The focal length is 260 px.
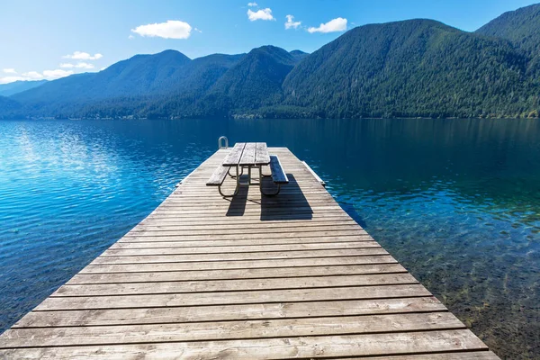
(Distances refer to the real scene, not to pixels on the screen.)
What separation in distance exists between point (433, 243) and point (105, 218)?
45.3 feet

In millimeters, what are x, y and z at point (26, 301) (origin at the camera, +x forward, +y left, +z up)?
(7055, 6485, -3225)

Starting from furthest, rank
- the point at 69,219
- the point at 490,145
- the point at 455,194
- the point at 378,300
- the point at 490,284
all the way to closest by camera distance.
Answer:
the point at 490,145, the point at 455,194, the point at 69,219, the point at 490,284, the point at 378,300

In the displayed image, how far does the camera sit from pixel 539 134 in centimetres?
5091

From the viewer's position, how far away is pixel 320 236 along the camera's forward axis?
561 centimetres

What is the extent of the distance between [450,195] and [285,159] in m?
9.87

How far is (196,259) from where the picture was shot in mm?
4645

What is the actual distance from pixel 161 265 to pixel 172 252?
1.53 ft

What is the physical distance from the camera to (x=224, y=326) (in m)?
3.07

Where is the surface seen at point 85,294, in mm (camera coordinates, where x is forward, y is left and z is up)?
(3670, 2563, -1590)

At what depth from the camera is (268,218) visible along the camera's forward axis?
6734 mm

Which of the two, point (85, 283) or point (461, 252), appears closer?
point (85, 283)

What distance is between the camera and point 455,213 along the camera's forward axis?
1270 cm

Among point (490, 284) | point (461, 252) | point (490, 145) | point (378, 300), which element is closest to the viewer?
point (378, 300)

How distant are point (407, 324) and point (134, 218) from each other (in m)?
12.2

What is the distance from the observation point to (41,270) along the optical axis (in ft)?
27.1

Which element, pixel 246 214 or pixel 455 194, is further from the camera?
pixel 455 194

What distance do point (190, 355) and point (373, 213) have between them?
11.8 metres

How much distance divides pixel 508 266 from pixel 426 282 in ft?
9.78

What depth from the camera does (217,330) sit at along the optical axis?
3.01 metres

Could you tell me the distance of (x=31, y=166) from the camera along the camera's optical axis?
2462 cm

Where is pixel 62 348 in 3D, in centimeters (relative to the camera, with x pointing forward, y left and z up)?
(277, 217, -176)

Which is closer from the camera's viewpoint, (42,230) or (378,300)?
(378,300)
